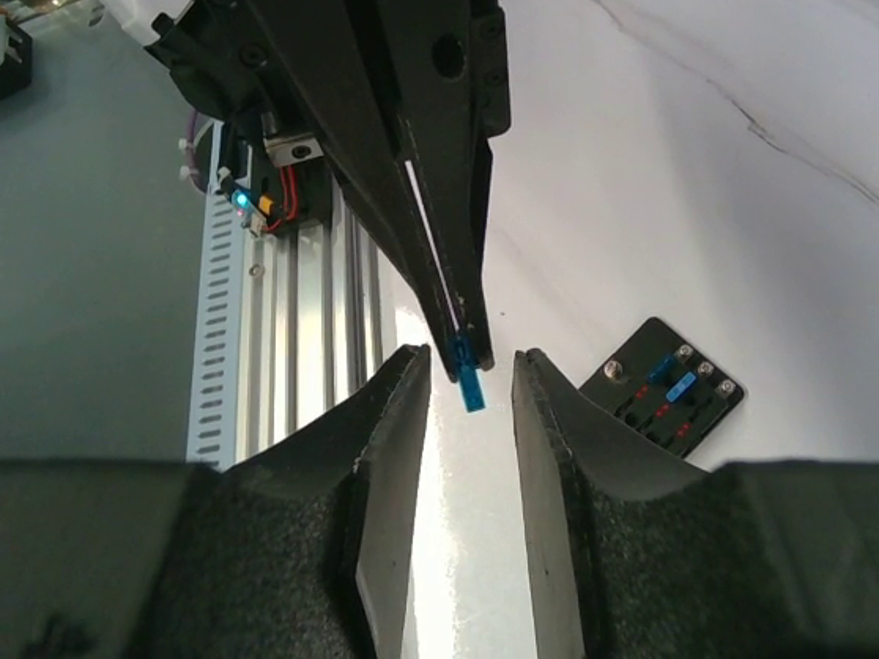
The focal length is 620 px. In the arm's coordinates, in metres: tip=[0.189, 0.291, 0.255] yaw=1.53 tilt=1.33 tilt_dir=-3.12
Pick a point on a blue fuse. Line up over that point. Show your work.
Blue fuse: at (471, 391)
Spot straight below the gripper: (474, 376)
Gap right in the image ≈ -0.001 m
Gap up in the image ≈ -0.003 m
Image right, in the arm's axes = (cos(yaw), sin(yaw)) = (cos(1.53), sin(1.53)) = (0.041, 0.999)
Image up, in the arm's axes = (-sin(yaw), cos(yaw)) = (-0.999, 0.041)
Move = gap right · image right + gap up · image up = -0.001 · (0.041, 0.999) + (-0.003) · (-0.999, 0.041) = (0.003, -0.001) m
Goal = tip + move = (0.189, 0.291) + (0.003, -0.001) = (0.192, 0.290) m
Distance to move = √(0.003² + (-0.001)²) = 0.003 m
Lined up to begin with (within 0.02 m)? 0.003 < 0.02, so yes
